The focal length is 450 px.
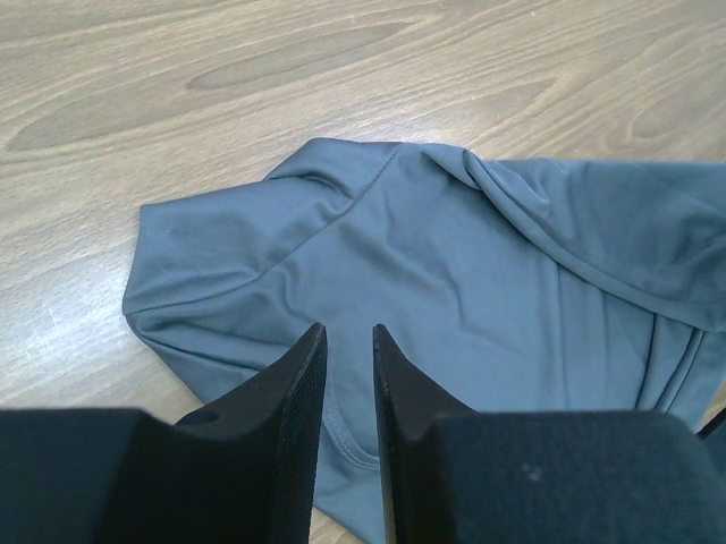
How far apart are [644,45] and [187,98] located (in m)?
0.39

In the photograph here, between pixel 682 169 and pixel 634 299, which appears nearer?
pixel 634 299

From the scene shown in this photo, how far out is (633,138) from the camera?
0.38 metres

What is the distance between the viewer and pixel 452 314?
0.30 m

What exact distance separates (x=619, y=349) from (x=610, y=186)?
5.19 inches

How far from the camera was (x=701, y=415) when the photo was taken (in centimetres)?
36.8

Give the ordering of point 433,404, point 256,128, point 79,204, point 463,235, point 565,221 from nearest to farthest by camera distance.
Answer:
point 433,404 → point 79,204 → point 256,128 → point 463,235 → point 565,221

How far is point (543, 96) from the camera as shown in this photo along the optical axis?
344 mm

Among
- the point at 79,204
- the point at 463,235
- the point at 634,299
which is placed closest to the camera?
the point at 79,204

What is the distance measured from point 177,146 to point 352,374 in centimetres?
16.8

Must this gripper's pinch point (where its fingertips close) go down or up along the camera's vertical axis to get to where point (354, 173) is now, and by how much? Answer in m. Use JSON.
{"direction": "up", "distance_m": 0.080}

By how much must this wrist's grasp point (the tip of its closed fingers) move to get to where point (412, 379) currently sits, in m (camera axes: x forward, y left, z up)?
(-0.054, -0.016, -0.003)

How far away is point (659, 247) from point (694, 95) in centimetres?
15.6

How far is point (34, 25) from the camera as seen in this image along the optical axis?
9.03 inches

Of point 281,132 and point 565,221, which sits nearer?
point 281,132

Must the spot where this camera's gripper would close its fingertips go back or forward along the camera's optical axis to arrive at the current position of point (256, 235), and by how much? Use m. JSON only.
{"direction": "forward", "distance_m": 0.098}

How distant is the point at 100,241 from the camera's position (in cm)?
23.4

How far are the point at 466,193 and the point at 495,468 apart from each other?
29.5cm

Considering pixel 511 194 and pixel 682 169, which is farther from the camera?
pixel 682 169

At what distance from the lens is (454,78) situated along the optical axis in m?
0.32

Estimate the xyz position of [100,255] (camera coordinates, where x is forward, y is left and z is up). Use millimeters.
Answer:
(233, 141, 12)

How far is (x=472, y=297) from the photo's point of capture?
0.31 meters

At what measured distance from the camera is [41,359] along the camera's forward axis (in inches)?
8.71

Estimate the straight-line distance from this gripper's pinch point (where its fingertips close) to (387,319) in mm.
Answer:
137

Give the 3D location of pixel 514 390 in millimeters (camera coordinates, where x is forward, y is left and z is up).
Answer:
(314, -105, -80)

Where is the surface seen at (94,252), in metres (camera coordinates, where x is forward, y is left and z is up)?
(0.232, 0.143, 0.013)

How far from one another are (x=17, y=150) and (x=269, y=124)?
130mm
